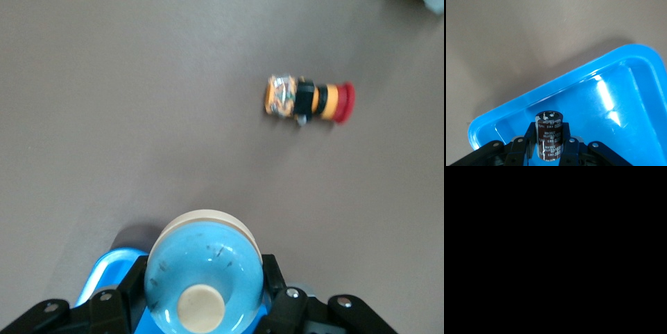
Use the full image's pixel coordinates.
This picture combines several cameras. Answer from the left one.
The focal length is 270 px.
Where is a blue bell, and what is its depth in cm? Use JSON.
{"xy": [205, 267], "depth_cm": 11.7}
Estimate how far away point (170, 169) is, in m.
0.280
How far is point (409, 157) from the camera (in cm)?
28.8
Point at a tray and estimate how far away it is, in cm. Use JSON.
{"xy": [110, 267], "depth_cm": 26.9}
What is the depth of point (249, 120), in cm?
27.2
